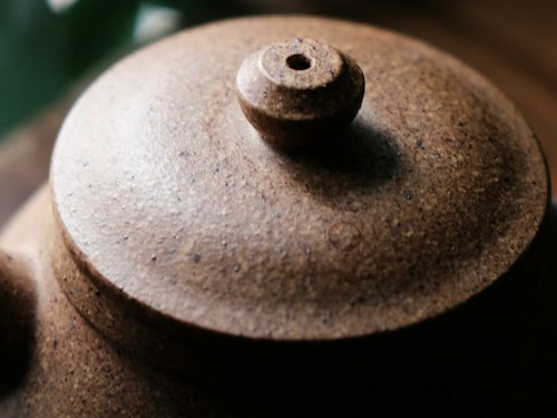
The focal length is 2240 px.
Longest visible extent of the teapot lid at (296, 182), in cm? Just the number.
Answer: 7
